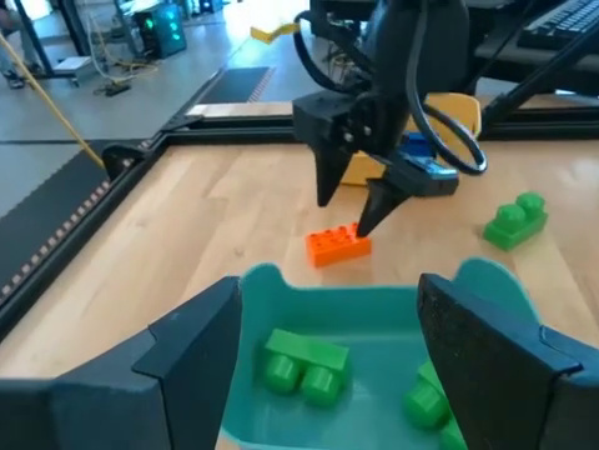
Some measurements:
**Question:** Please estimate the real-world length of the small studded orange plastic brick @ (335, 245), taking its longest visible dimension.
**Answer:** 2.4in.

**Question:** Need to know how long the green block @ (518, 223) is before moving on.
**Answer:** 2.5in.

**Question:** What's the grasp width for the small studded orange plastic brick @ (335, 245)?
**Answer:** 1.3in.

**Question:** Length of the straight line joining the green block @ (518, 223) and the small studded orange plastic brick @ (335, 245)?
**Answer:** 7.3in.

